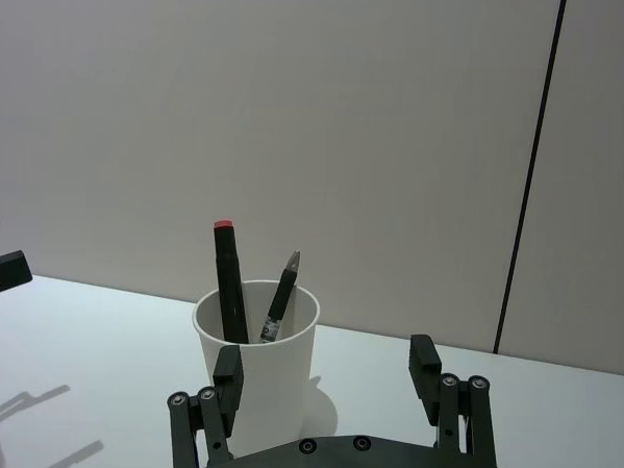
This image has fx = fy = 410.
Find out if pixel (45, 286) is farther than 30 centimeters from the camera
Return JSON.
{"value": true}
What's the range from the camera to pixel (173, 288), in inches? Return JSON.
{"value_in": 20.5}
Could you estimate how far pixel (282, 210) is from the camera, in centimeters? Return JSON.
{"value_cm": 44.3}
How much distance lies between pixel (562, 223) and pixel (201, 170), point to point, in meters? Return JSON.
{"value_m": 0.364}
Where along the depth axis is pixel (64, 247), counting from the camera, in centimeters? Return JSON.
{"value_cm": 55.1}
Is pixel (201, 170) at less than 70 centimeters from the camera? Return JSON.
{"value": true}
